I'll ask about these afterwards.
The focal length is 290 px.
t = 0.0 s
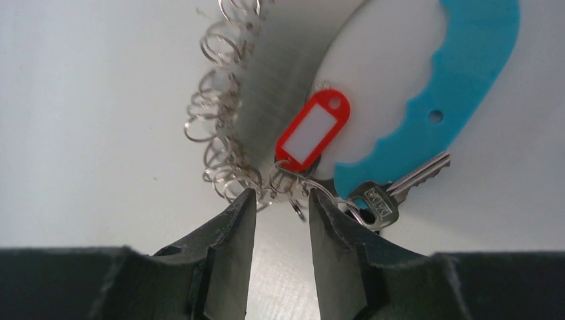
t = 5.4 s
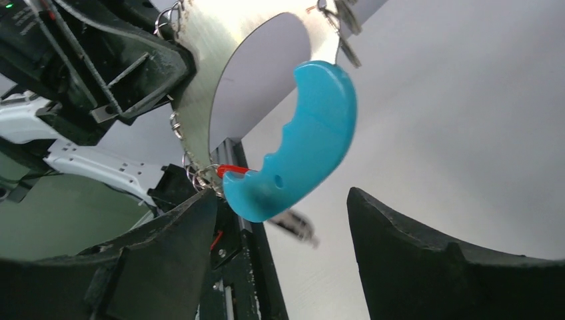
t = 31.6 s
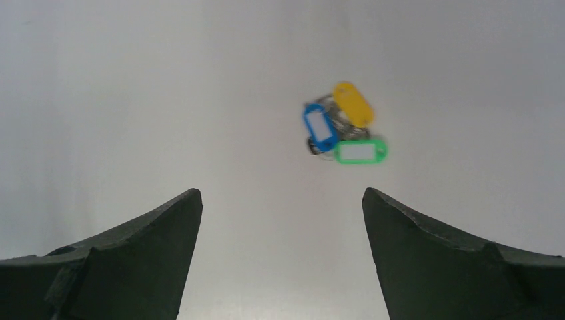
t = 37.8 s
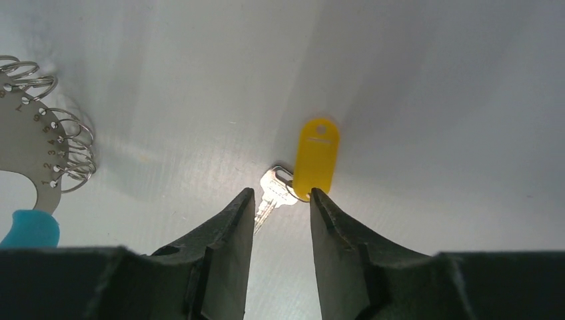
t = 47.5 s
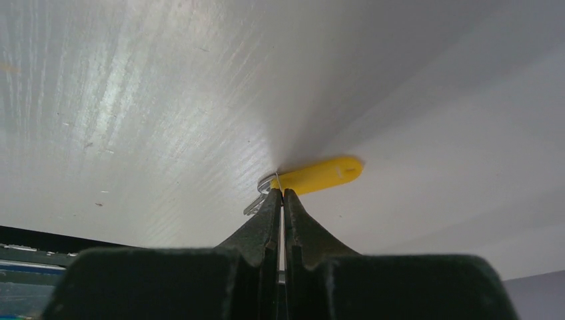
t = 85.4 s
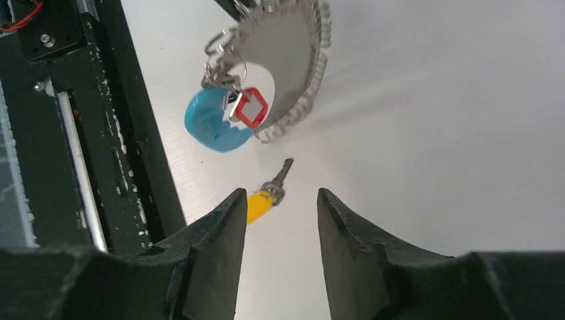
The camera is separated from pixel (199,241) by 8 cm.
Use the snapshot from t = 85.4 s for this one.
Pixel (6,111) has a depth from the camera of 33 cm.
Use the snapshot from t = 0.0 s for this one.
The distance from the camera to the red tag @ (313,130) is 15 cm.
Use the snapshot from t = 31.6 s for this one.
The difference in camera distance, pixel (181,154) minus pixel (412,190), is 5 cm.
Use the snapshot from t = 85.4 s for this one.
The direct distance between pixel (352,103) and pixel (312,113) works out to 4 cm.
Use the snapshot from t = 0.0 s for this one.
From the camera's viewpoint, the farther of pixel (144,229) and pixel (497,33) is pixel (144,229).
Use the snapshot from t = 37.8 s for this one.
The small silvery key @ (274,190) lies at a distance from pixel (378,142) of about 7 cm.
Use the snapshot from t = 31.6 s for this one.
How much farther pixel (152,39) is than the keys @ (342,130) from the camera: 6 cm.
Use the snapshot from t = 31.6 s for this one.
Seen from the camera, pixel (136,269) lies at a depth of 8 cm.
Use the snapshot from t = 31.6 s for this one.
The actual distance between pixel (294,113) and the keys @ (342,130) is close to 5 cm.
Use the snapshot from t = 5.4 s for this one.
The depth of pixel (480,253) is 7 cm.
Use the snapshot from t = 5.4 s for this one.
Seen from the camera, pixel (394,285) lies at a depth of 9 cm.
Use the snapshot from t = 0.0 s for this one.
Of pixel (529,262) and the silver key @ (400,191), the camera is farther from the silver key @ (400,191).
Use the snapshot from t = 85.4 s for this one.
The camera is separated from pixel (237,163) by 31 cm.
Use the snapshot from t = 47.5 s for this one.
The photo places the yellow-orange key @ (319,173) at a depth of 15 cm.
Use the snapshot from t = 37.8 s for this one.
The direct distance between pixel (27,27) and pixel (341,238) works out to 21 cm.
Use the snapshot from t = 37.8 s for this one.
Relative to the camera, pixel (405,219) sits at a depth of 17 cm.
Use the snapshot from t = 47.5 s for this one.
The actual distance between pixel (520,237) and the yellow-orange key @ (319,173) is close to 24 cm.
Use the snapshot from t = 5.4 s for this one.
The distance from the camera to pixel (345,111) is 9 cm.
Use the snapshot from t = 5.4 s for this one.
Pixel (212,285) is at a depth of 47 cm.
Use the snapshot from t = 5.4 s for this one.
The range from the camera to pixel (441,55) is 43 cm.
